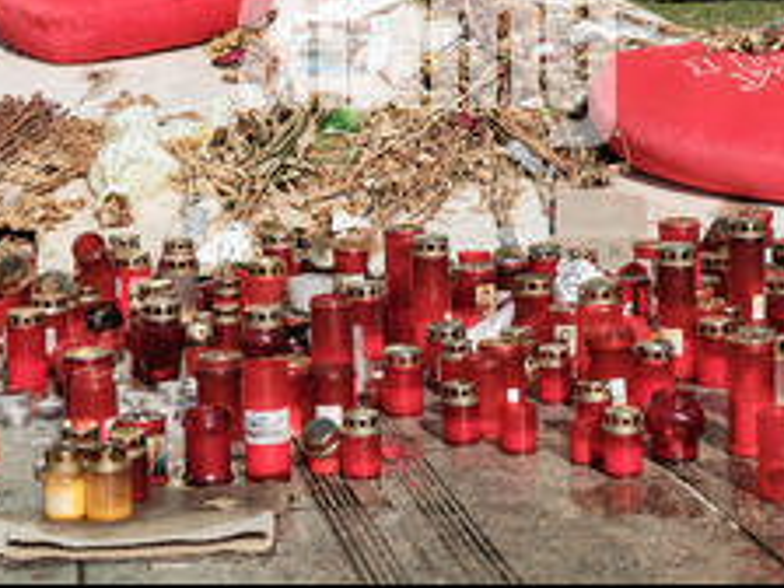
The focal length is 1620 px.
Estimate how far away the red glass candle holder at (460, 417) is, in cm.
525.0
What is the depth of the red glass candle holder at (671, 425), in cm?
503.1
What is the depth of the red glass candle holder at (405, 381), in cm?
552.7
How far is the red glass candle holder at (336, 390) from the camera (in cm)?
523.8
